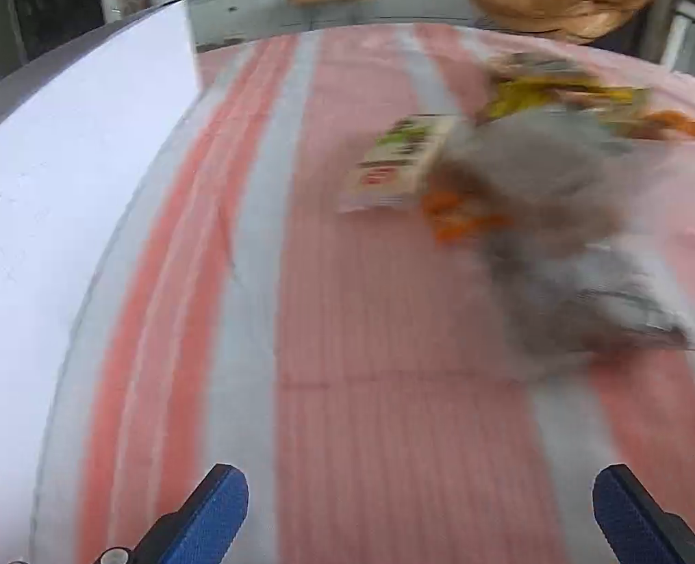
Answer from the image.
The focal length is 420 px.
**Question:** What's the depth to the spot at x=492, y=231, in m? Answer in a sentence.
**Answer:** From where the picture was taken, the spot at x=492, y=231 is about 0.201 m away.

**Question:** I want to know how far the spot at x=247, y=413 is from the camera. [m] Answer in a sentence.
**Answer:** From where the picture was taken, the spot at x=247, y=413 is about 0.151 m away.

**Question:** What distance is the spot at x=660, y=547 from the camera at, in m? Answer in a sentence.
**Answer:** The camera sees the spot at x=660, y=547 at a depth of 0.054 m.

**Question:** Are the camera and the spot at x=355, y=462 less than 0.3 m apart? Return a boolean.
**Answer:** True

